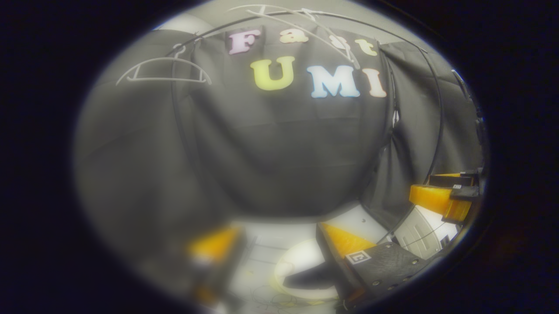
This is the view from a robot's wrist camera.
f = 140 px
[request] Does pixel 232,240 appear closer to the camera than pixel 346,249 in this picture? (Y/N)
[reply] N
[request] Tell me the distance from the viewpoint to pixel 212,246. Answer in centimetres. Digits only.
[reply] 8.5
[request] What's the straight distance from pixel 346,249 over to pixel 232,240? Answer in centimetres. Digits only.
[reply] 9.7
